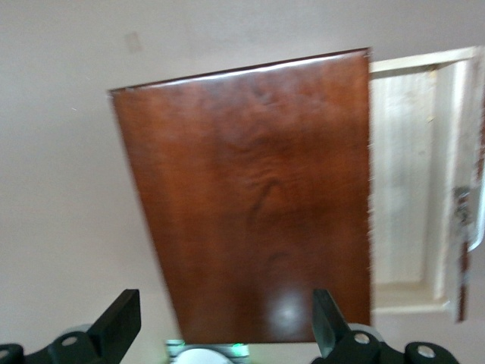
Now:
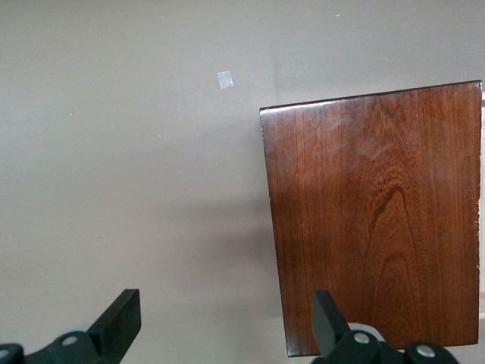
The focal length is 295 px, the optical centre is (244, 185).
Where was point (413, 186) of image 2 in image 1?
[292, 179]
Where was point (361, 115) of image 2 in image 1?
[224, 96]
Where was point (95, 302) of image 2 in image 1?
[44, 272]
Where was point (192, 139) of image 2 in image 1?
[108, 112]
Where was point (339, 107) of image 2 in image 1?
[197, 87]
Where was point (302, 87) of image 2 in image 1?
[220, 49]
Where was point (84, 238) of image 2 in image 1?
[22, 213]
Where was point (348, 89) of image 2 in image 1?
[273, 50]
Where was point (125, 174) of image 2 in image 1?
[48, 150]
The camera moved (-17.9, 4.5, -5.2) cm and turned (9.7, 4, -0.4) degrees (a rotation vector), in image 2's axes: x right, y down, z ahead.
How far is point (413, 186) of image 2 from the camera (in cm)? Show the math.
In image 1: (292, 179)
Lens distortion: small
With the camera's turn undone = (292, 179) rotated by (-9.7, -4, 0.4) degrees = (271, 229)
Parallax in x = 271 − 413 = -142 px
Pixels from centre = 271 − 244 = 27 px
Depth = (focal length × move right − pixels from centre × move ahead) / parallax = (295 × (-17.9) − 27 × (-5.2)) / (-142) = (-5280.5 − (-140.4)) / (-142) = -5140.1 / (-142) = 36.2 cm
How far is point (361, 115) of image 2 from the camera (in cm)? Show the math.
In image 1: (224, 96)
Lens distortion: small
With the camera's turn undone = (224, 96) rotated by (-9.7, -4, 0.4) degrees = (205, 148)
Parallax in x = 205 − 361 = -156 px
Pixels from centre = 205 − 244 = -39 px
Depth = (focal length × move right − pixels from centre × move ahead) / parallax = (295 × (-17.9) − (-39) × (-5.2)) / (-156) = (-5280.5 − 202.8) / (-156) = -5483.3 / (-156) = 35.1 cm
